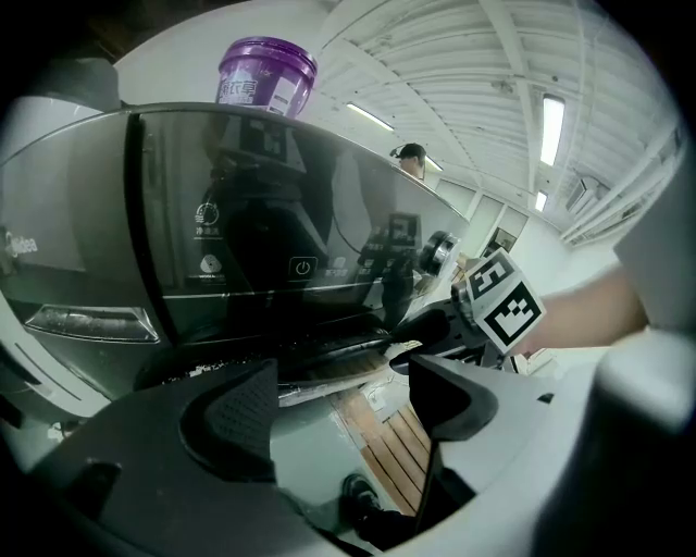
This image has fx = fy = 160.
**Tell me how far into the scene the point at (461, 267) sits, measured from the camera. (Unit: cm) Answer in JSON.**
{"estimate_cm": 360.2}

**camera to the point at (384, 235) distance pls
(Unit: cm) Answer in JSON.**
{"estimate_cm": 12.5}

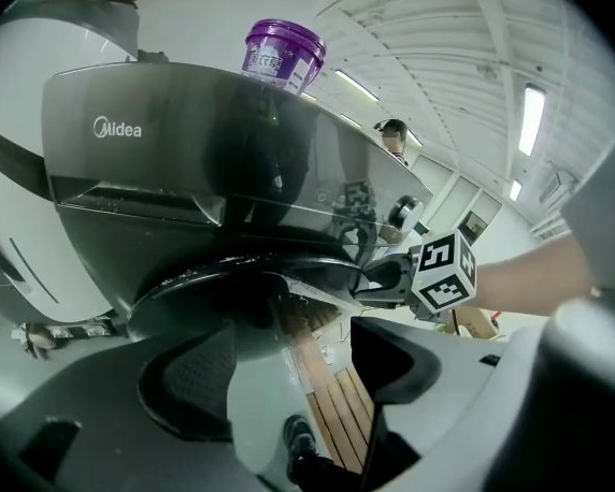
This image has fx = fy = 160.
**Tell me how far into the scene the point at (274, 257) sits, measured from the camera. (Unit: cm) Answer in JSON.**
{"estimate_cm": 18.1}

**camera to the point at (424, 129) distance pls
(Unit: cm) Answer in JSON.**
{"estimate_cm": 321.4}

